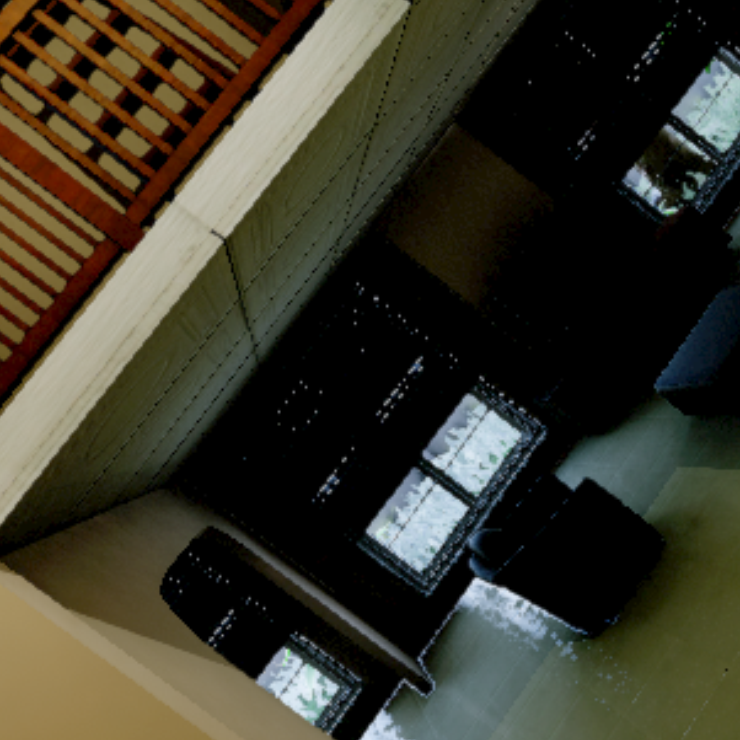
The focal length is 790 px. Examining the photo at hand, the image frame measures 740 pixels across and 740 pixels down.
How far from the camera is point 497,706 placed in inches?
209

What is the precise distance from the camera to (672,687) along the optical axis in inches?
153

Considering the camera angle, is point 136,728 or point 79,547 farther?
point 79,547

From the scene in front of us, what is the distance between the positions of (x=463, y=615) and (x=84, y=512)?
433 centimetres

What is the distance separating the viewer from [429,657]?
7.09 meters

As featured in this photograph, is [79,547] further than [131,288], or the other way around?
[79,547]

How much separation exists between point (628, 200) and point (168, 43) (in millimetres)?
6094

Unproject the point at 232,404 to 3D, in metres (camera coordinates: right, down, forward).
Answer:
(-1.25, 0.32, 7.03)

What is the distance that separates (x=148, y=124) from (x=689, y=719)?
13.8 ft

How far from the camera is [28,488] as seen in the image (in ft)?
7.72

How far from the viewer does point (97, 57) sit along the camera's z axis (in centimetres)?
276

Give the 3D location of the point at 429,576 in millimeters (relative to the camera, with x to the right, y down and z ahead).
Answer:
(549, 1971, 7413)

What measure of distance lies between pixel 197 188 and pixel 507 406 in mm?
5523

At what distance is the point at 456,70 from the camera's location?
5.10 metres

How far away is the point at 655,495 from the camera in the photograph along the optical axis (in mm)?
5422

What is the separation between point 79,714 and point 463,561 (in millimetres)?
5497

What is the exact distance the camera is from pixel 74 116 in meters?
2.74

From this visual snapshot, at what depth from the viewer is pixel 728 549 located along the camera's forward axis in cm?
426

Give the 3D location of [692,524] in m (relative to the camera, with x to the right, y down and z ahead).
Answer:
(1.93, 0.94, 4.75)

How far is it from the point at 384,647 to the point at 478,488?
4272mm
